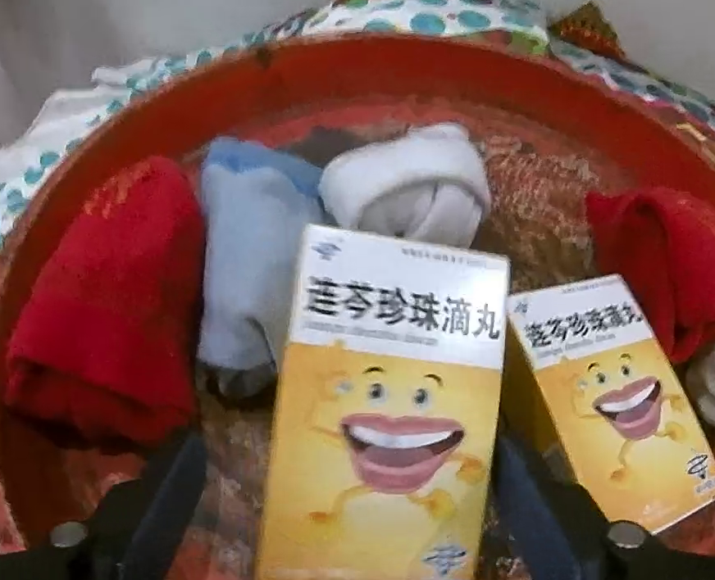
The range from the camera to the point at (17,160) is 445 millimeters.
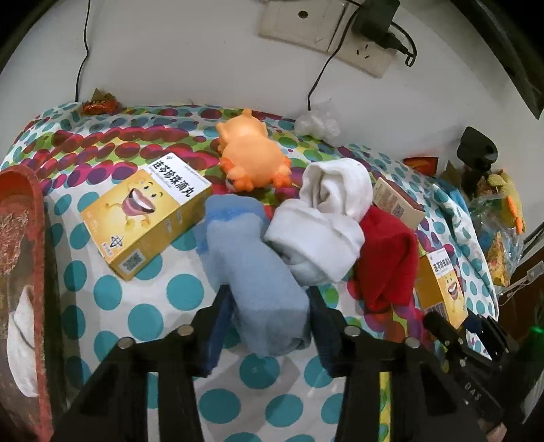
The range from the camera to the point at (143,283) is 116 millimeters.
